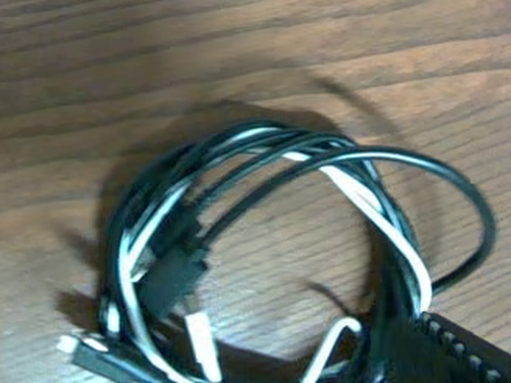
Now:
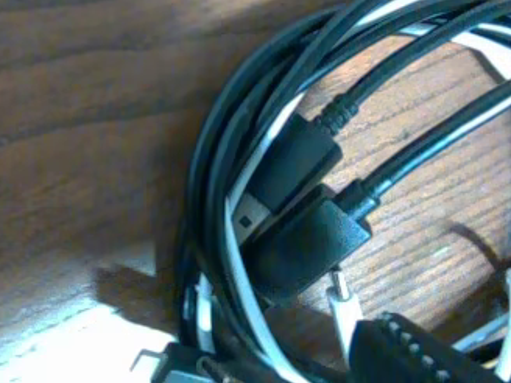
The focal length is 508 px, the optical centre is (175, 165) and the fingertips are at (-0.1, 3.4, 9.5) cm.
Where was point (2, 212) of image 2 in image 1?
[1, 248]
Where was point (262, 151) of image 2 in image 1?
[156, 221]
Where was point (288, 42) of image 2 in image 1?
[171, 158]
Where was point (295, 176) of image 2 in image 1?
[171, 236]
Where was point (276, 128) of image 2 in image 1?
[166, 207]
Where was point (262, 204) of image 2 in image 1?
[154, 253]
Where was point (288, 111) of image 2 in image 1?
[174, 198]
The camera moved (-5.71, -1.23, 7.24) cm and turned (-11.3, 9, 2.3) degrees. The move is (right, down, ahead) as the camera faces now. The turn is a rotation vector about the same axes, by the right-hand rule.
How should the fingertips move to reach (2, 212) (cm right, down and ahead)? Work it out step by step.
Match in image 1: (1, 248)
Lens distortion: small
Corrected for the turn = (1, 248) rotated by (11.3, -9, -2.3) degrees = (-89, 158)
Shift in x = -89 − 2 = -91 px
Pixels from centre = -89 − 175 = -264 px
Depth = (focal length × move right − pixels from centre × move ahead) ÷ shift = (508 × (-5.71) − (-264) × 7.24) ÷ (-91) = (-2900.68 − (-1911.36)) ÷ (-91) = -989.32 ÷ (-91) = 10.9 cm
Right of the camera = (x − centre x) × depth ÷ focal length = (2 − 175) × 10.9 ÷ 508 = -3.7 cm
Down from the camera = (y − centre y) × depth ÷ focal length = (212 − 165) × 10.9 ÷ 508 = 1.0 cm
Offset = (right, down, depth) − fingertips = (-3.7, 1.0, 10.9) − (-0.1, 3.4, 9.5) = (-3.6, -2.4, 1.4) cm
Between the fingers? no
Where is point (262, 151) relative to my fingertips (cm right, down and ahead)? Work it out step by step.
Match in image 1: (156, 221)
Lens distortion: small
Corrected for the turn = (156, 221) rotated by (11.3, -9, -2.3) degrees = (75, 123)
Shift in x = 75 − 262 = -187 px
Pixels from centre = 75 − 175 = -100 px
Depth = (focal length × move right − pixels from centre × move ahead) ÷ shift = (508 × (-5.71) − (-100) × 7.24) ÷ (-187) = (-2900.68 − (-724)) ÷ (-187) = -2176.68 ÷ (-187) = 11.6 cm
Right of the camera = (x − centre x) × depth ÷ focal length = (262 − 175) × 11.6 ÷ 508 = 2.0 cm
Down from the camera = (y − centre y) × depth ÷ focal length = (151 − 165) × 11.6 ÷ 508 = -0.3 cm
Offset = (right, down, depth) − fingertips = (2.0, -0.3, 11.6) − (-0.1, 3.4, 9.5) = (2.1, -3.7, 2.1) cm
Between the fingers? no
